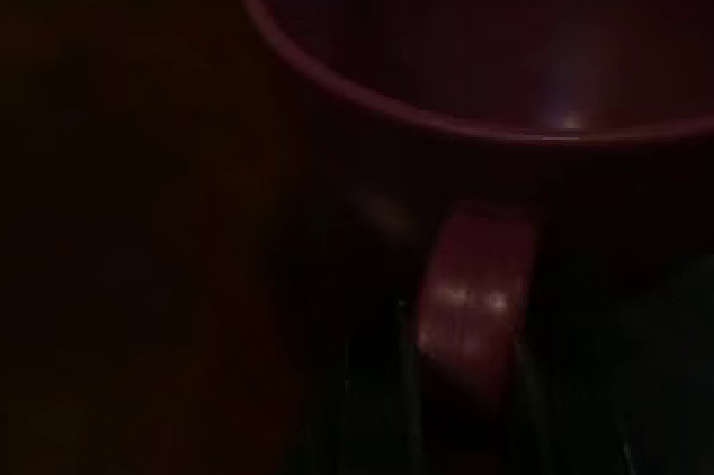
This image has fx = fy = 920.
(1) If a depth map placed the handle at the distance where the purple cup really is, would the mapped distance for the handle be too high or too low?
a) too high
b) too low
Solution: a
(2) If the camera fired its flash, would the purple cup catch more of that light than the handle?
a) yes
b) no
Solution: b
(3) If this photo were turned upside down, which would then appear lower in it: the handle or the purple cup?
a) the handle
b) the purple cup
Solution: b
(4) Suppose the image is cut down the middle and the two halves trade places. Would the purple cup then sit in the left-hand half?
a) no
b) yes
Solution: b
